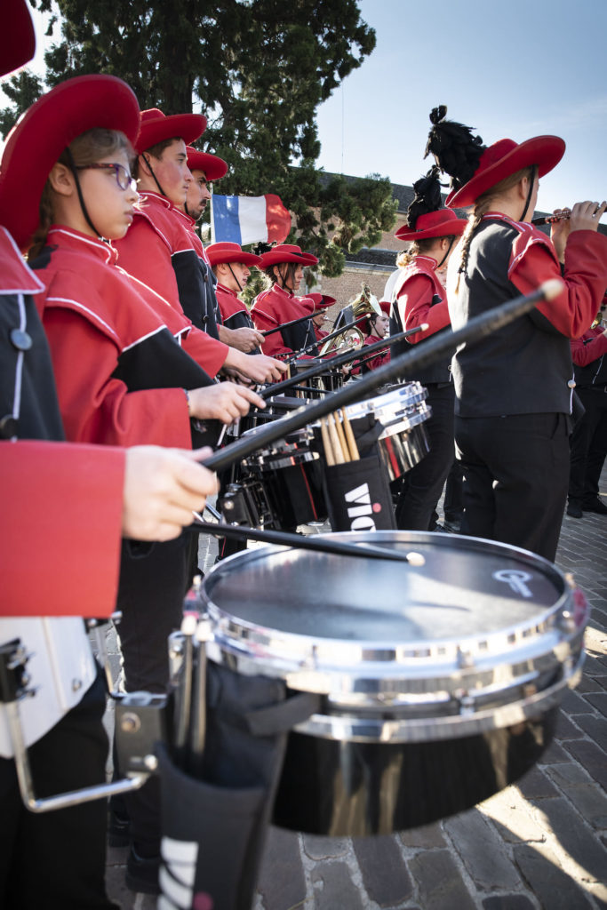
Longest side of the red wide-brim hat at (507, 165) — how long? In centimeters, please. Approximately 30.7 cm.
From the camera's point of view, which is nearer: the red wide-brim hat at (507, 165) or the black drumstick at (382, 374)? It looks like the black drumstick is nearer.
